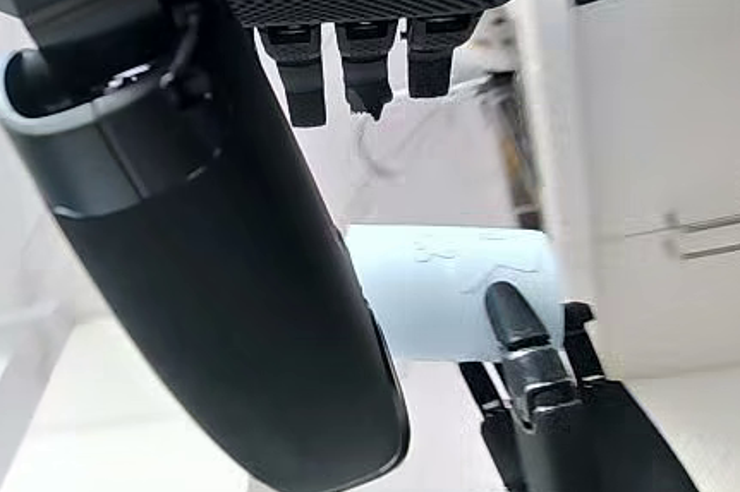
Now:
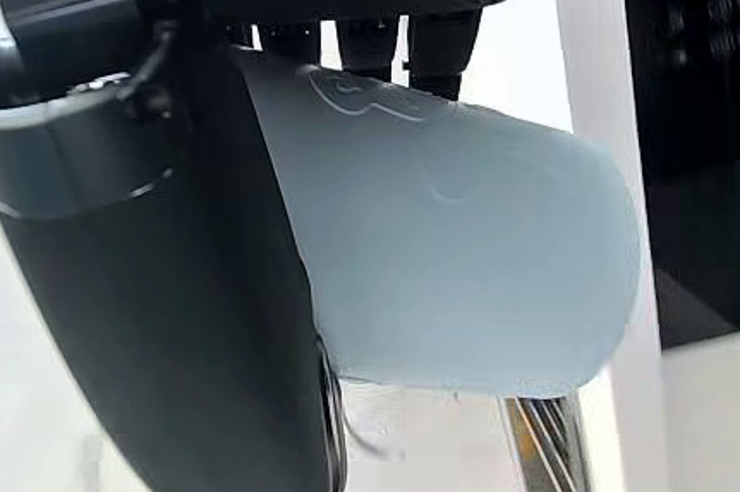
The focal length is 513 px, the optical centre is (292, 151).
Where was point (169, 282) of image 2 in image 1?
on the gripper
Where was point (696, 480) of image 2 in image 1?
[599, 130]
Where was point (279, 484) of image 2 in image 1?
on the gripper
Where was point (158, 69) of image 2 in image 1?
on the gripper
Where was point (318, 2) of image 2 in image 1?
on the gripper
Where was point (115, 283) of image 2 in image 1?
on the gripper
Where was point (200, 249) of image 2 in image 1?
on the gripper
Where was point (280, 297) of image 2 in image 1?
on the gripper
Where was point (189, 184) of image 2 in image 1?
on the gripper
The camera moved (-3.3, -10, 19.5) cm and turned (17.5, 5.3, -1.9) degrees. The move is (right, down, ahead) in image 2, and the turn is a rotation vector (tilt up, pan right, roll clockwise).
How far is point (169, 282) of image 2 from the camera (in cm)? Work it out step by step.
Match in image 1: it moves with the camera, so can't triangulate
Depth ~ 6.2 cm
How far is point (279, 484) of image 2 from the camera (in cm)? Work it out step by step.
Match in image 1: it moves with the camera, so can't triangulate
Depth ~ 8.1 cm
